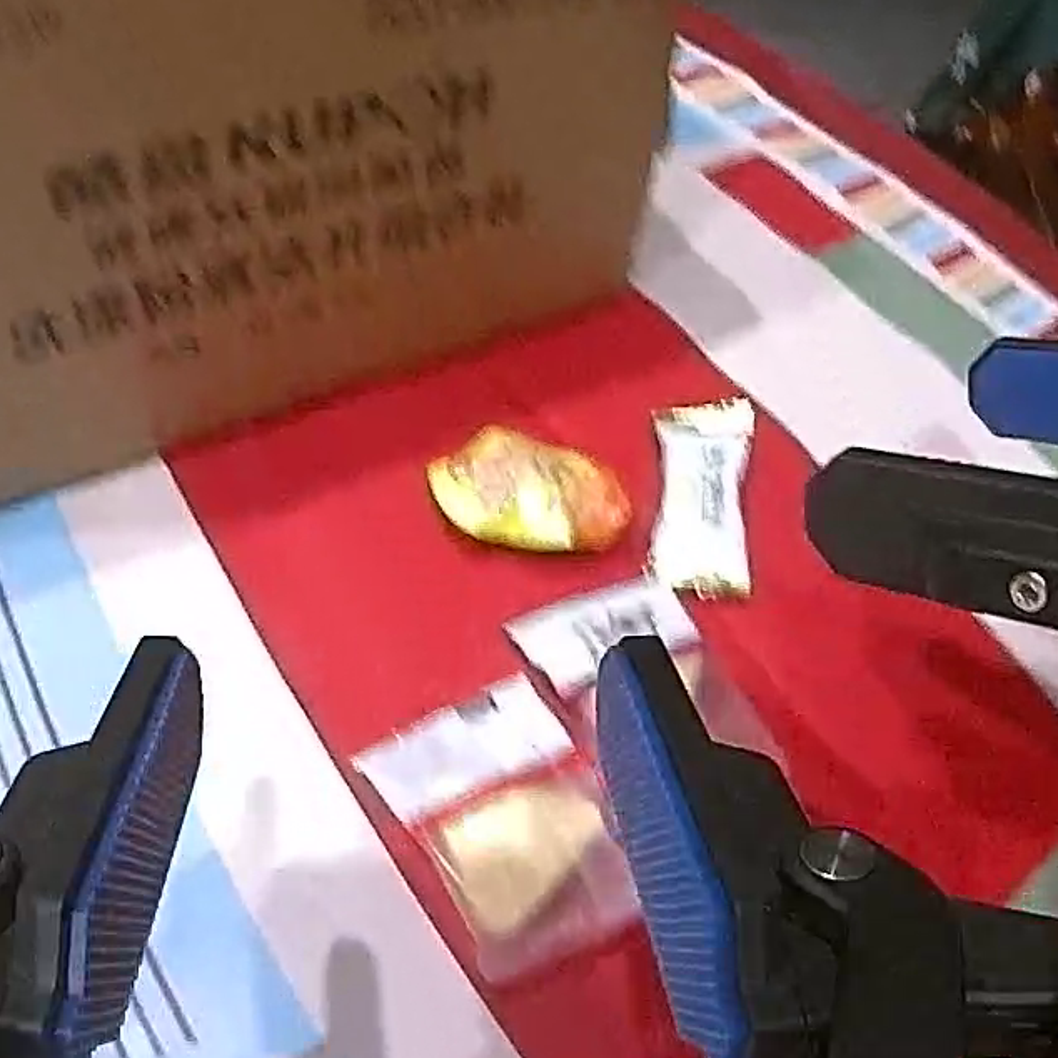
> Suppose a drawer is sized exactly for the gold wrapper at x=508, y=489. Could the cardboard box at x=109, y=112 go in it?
No
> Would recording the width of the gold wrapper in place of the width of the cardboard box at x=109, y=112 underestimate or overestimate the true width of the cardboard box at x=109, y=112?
Underestimate
